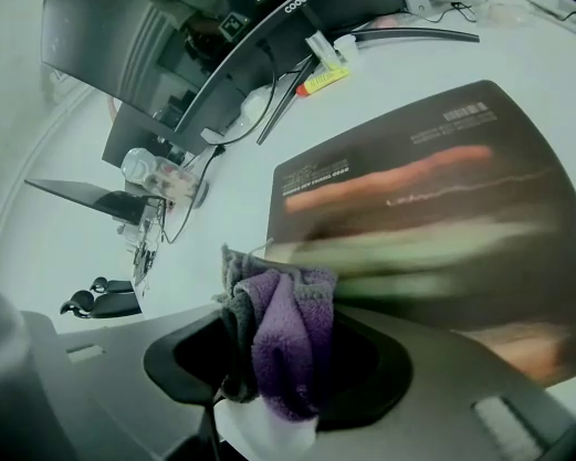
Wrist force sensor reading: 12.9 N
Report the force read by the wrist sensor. 12.9 N
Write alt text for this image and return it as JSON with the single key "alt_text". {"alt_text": "Wide-angle wrist view of a gripper holding a purple and grey cloth over a white desk with a dark printed mat and a monitor."}
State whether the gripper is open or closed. Closed on a cloth
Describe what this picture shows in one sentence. A gripper holds a bunched purple and grey cloth above a white table with a dark printed mat, a monitor, cables and some small items on it.
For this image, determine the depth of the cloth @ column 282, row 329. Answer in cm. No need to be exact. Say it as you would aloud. seven centimetres
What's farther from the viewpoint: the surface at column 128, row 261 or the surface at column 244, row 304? the surface at column 128, row 261
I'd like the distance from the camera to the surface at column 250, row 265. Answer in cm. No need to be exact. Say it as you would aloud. ten centimetres
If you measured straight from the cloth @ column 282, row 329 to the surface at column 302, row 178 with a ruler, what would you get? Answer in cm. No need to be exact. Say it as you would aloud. thirteen centimetres
